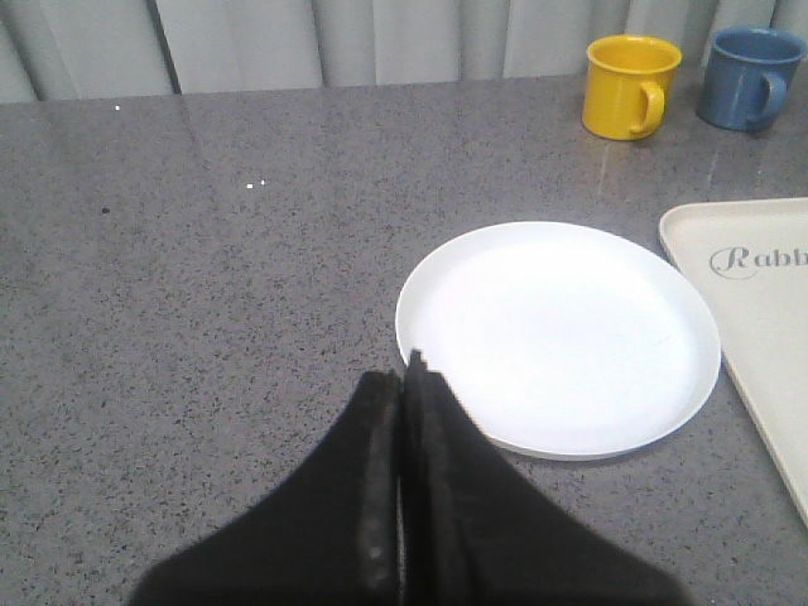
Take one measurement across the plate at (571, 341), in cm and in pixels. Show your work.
Actual size ≈ 18.1 cm
Edges: (455, 238), (668, 432)
Size in the image = √((668 - 455)² + (432 - 238)²) = 288 px
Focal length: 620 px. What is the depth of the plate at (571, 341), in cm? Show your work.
Distance from the camera = focal length × actual size / size in the image = 620 × 18.1 / 288 = 39.0 cm
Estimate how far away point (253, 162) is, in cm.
55.2
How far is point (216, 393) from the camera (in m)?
0.361
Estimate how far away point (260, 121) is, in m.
0.607
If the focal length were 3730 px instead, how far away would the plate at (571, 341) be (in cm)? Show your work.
Distance from the camera = focal length × actual size / size in the image = 3730 × 18.1 / 288 = 234.4 cm
